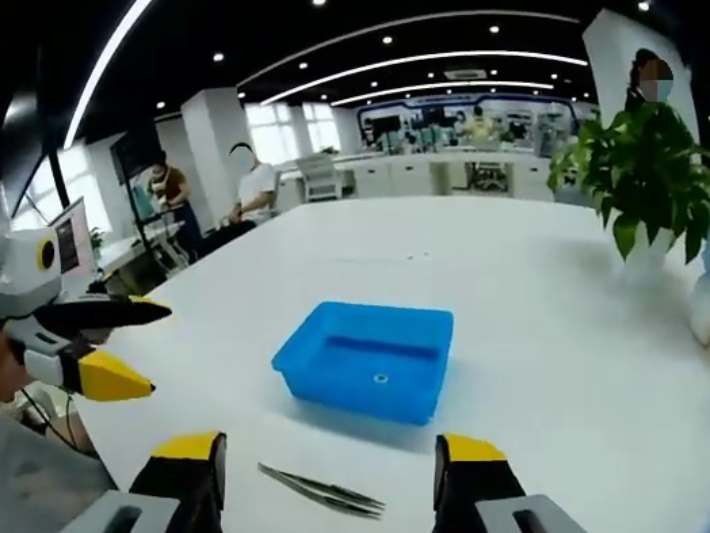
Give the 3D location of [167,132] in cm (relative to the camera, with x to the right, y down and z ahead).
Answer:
(-300.1, -234.2, 361.4)

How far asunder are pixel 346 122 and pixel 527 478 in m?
6.904

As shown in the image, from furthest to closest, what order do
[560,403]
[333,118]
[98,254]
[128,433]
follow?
[333,118]
[98,254]
[128,433]
[560,403]

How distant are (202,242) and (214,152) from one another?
1.959 meters

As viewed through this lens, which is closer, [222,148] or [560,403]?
[560,403]

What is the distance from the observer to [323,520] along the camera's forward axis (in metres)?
0.158

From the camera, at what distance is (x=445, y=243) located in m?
0.619

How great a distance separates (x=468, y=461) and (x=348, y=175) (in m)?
3.228

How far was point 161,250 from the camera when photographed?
6.445ft

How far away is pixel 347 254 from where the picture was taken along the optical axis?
64.6 cm

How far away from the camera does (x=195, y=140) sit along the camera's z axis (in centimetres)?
346.4

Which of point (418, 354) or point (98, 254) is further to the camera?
point (98, 254)

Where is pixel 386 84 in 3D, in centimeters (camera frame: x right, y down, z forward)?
(77.1, -394.9, 527.9)

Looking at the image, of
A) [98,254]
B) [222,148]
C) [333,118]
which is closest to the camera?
[98,254]

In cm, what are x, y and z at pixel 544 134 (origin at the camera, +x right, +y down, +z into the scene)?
(199.5, -142.0, 228.4)

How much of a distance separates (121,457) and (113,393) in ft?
0.767

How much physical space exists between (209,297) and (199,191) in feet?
14.554

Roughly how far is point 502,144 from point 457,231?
4.369 m

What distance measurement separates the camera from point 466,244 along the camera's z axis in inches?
23.48

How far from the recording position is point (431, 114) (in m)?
4.970

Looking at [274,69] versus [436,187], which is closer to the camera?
[436,187]

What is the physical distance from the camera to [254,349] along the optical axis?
0.383 meters

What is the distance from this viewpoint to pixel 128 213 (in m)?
3.319
